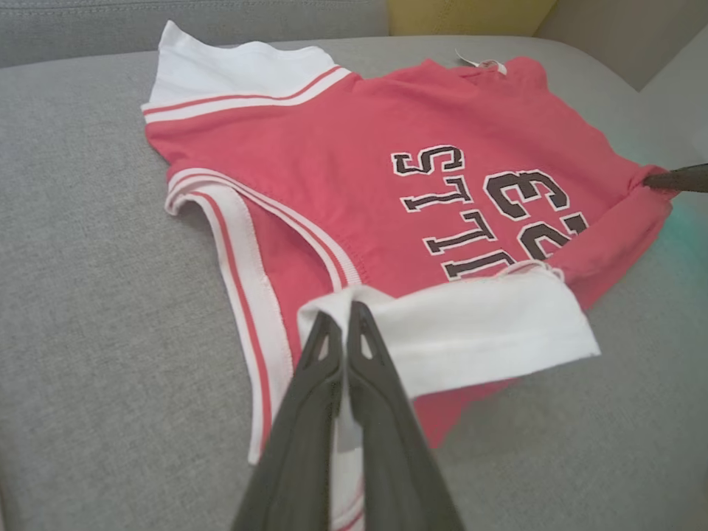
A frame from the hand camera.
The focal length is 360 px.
what is distance of point (401, 431) to the camera
Report lengths in cm.

6.4 cm or so.

Could you check which is nearer to the camera, point (87, 452) or point (359, 244)?

It looks like point (87, 452) is nearer.

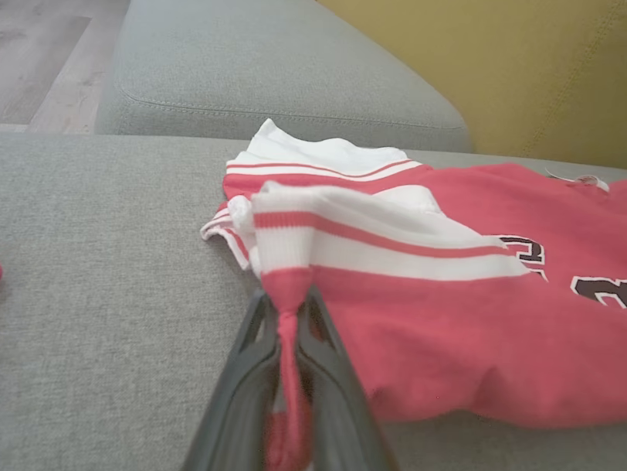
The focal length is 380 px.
what is distance of point (67, 89) to the camera
Report lengths in cm.

115.3 cm or so.

Could you check which is nearer to the camera, point (313, 46) or point (66, 440)?

It looks like point (66, 440) is nearer.

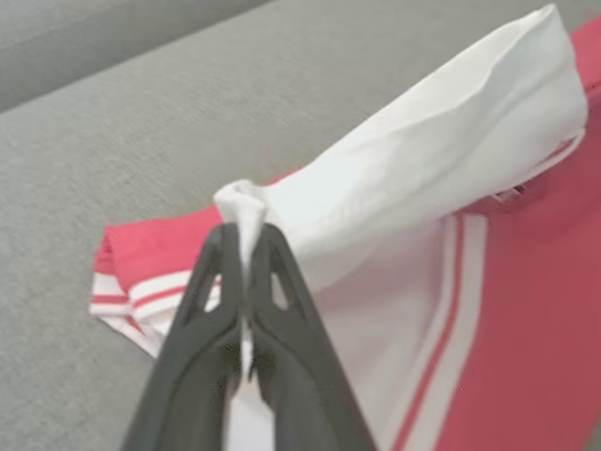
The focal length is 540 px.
what is distance of point (467, 403) to the camera
Report lengths in cm.

19.5 cm or so.

Could you check which is nearer to the camera, point (546, 337) or point (96, 31)?

It looks like point (546, 337) is nearer.

